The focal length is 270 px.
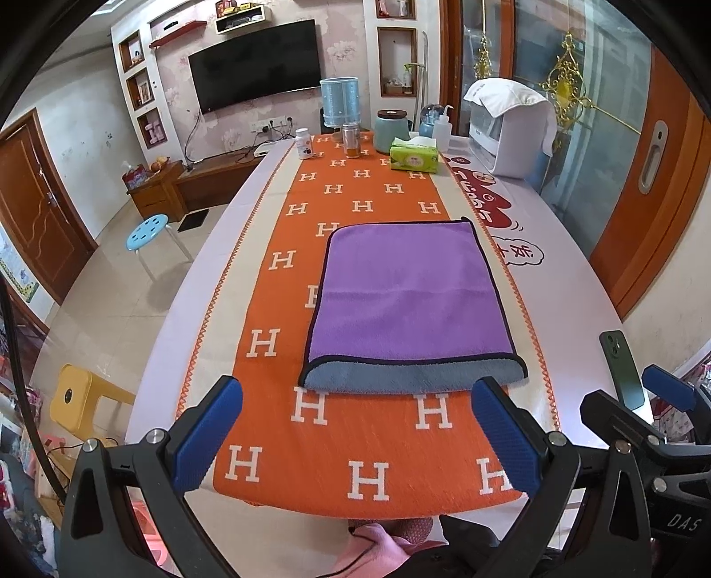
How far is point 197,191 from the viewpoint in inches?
79.57

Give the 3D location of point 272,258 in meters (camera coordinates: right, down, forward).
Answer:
(-0.152, -0.080, 0.494)

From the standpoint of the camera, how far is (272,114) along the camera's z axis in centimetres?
186.1

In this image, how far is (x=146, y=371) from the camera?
0.350 metres

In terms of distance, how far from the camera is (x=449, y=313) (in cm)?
38.3

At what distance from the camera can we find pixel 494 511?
0.220 meters

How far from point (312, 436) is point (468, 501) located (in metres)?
0.200

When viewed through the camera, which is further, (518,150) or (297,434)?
(518,150)

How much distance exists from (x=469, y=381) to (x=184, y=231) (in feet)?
7.899

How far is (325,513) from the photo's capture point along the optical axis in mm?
233

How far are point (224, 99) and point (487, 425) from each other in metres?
2.623

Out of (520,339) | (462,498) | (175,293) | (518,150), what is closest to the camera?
(462,498)

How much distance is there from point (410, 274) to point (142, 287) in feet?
6.657

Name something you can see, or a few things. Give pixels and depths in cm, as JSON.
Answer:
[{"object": "white appliance", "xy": [511, 129], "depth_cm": 53.8}, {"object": "green tissue box", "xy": [414, 156], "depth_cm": 65.1}, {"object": "orange H-patterned runner", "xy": [369, 445], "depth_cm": 28.2}, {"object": "purple towel", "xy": [407, 291], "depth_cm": 41.3}]

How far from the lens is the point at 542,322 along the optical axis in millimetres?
365

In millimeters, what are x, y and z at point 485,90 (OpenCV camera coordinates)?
(393, -628, 558)

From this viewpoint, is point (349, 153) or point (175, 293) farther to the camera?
point (175, 293)

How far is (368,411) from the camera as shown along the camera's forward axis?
0.309m
